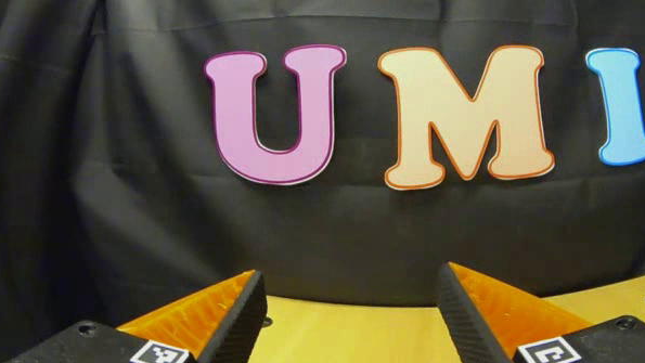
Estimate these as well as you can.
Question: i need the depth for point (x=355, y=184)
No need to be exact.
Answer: About 27in.

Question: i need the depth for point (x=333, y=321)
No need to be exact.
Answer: About 27in.

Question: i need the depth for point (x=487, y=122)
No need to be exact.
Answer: About 24in.

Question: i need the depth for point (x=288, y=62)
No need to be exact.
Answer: About 26in.

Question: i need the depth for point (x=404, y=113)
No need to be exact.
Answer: About 25in.

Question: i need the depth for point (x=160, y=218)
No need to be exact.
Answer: About 30in.

